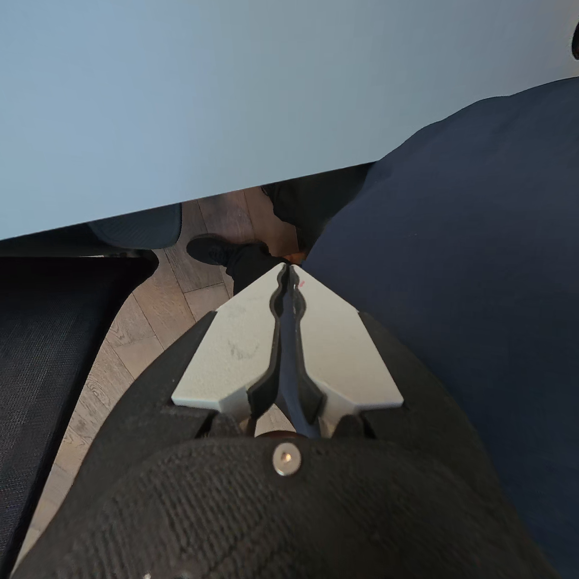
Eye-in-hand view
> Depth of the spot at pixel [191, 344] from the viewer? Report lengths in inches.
That's 3.2 in.
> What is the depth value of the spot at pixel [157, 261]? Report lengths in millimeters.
Maybe 517 mm.
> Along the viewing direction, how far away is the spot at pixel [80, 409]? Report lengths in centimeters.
105.5 cm.
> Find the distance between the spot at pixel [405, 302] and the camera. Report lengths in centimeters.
Estimated at 13.4 cm.
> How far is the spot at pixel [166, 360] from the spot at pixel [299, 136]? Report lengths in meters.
Around 0.173 m, point to point.
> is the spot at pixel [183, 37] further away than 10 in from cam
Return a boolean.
False
